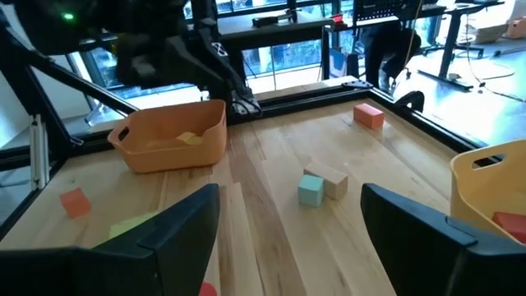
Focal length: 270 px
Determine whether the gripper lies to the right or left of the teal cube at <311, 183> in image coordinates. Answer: Left
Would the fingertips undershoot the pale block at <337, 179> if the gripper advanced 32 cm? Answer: No
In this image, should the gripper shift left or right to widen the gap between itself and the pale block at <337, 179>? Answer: Left
